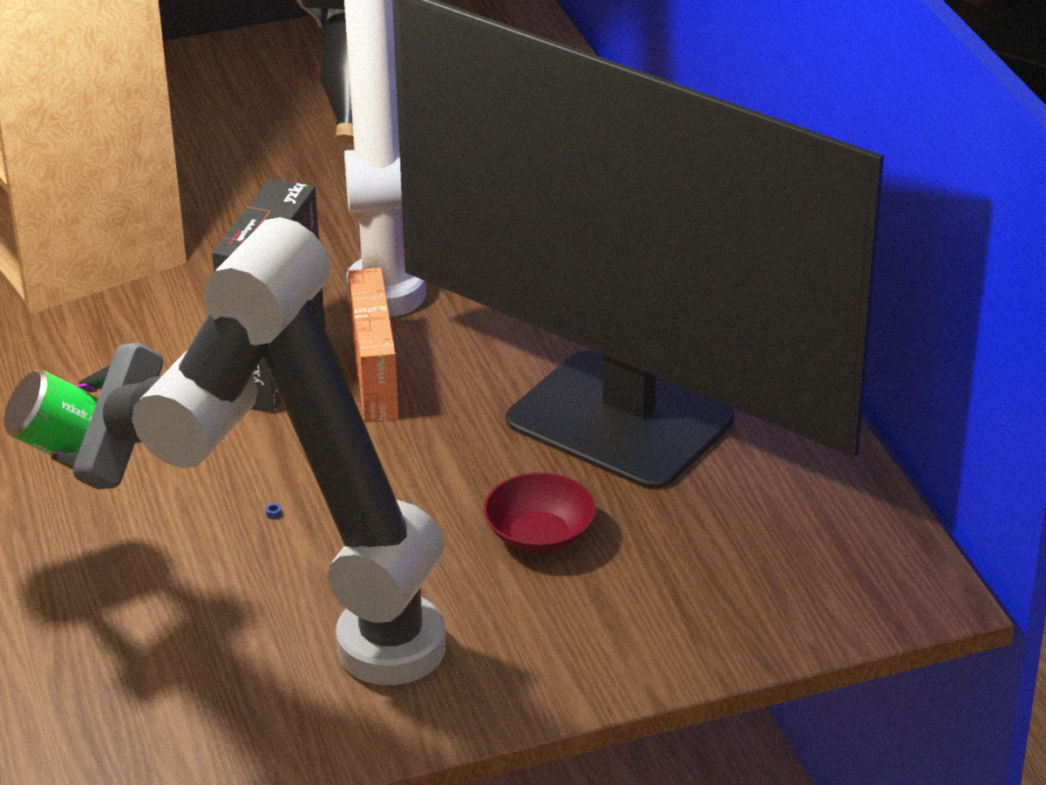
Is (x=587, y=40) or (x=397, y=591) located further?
(x=587, y=40)

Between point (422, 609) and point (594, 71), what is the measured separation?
0.58m

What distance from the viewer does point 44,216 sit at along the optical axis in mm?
3041

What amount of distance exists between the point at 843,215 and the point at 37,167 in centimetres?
98.3

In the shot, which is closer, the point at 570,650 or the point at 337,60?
the point at 570,650

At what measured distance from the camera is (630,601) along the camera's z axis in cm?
268.4

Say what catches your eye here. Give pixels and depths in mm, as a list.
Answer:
- box (373, 344): 2889 mm
- can (49, 413): 2600 mm

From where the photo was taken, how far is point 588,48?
3.60 meters

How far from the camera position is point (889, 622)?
2.65 m

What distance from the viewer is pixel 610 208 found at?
275.9 cm

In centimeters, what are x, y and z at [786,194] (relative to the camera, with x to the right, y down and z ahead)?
(26.5, -19.8, 260.1)

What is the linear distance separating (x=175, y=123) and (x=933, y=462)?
3.943 ft

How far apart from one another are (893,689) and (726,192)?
2.339ft

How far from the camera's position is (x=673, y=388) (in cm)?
295.7

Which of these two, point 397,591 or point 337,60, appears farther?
point 337,60

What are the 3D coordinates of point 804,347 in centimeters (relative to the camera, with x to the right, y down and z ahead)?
(29.3, -4.7, 269.2)

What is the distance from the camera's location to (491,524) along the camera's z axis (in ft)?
8.95

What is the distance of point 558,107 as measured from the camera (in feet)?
8.95
